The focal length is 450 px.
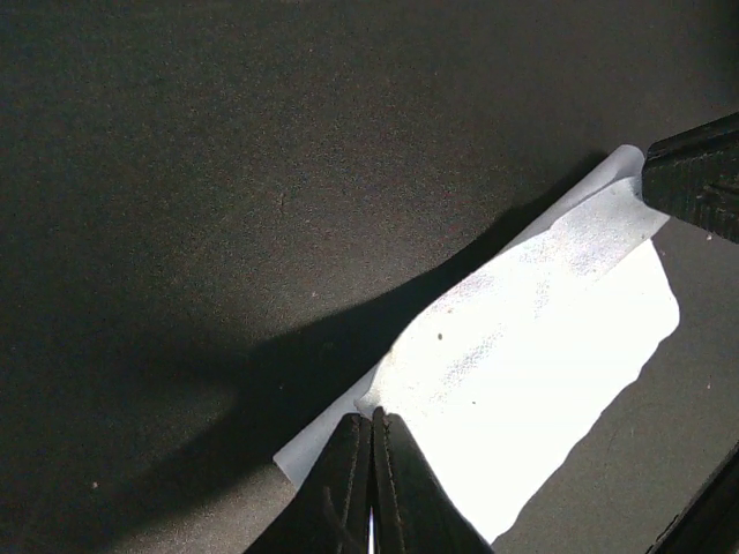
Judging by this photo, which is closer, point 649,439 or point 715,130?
point 715,130

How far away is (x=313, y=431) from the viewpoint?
109 mm

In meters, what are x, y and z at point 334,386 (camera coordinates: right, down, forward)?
(-0.009, 0.026, 0.114)

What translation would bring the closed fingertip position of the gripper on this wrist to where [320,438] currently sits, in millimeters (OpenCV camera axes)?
(-13, 5, 13)

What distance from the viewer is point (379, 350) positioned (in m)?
0.119

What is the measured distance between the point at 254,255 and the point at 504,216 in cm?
7.4

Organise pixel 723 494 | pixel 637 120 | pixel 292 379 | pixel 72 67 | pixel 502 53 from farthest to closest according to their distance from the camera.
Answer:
1. pixel 723 494
2. pixel 637 120
3. pixel 502 53
4. pixel 292 379
5. pixel 72 67

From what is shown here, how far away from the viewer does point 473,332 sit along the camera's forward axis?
0.407ft

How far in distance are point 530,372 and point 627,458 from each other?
2.62 inches

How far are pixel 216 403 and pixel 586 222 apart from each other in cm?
11.6

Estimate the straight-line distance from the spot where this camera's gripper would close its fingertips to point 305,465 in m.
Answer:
0.022

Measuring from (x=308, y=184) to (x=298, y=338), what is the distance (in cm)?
3.7

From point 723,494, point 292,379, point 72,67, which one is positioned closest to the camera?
point 72,67

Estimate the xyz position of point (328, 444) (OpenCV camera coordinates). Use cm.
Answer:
(-0.7, 2.8, 7.7)

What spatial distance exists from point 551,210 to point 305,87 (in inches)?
3.21

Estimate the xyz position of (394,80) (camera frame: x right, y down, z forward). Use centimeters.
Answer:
(0.6, -5.1, 11.5)

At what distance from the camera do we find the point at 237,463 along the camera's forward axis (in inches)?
4.12

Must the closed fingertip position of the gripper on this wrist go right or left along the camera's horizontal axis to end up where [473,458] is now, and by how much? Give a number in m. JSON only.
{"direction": "right", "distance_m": 0.029}

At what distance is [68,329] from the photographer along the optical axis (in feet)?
0.290

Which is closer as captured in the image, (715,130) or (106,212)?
(106,212)

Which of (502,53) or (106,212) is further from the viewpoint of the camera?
(502,53)

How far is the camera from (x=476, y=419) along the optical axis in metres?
0.130

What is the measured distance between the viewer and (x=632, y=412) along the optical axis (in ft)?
0.540

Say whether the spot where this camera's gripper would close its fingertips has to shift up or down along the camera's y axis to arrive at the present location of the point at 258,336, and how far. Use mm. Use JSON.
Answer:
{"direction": "up", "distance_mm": 20}

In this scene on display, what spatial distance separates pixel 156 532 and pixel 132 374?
36mm

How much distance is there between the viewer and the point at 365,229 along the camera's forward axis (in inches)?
4.52

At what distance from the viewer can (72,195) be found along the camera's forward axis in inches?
3.44
